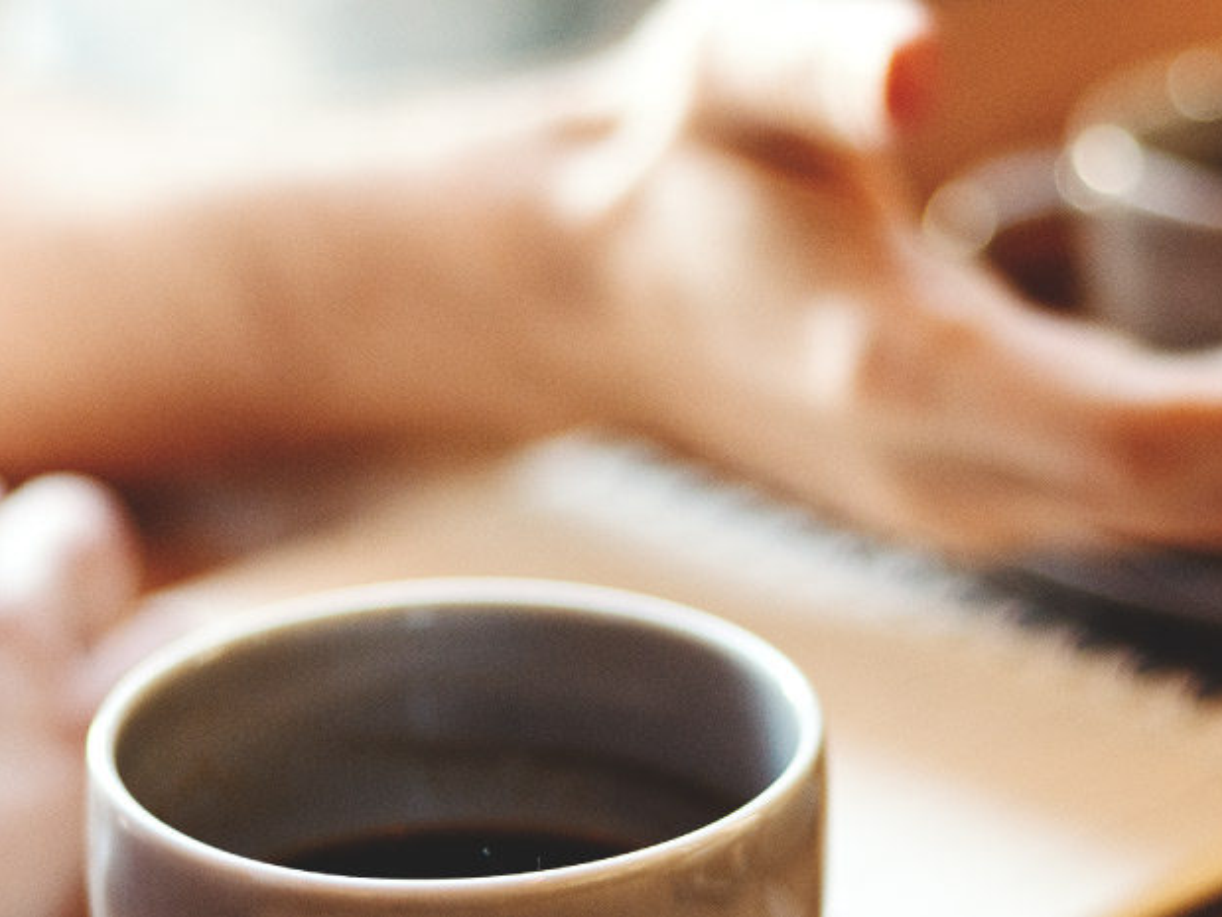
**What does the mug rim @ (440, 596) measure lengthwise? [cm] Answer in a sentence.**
That's around 7.9 centimetres.

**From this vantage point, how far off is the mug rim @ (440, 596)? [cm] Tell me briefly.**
29.8 centimetres or so.

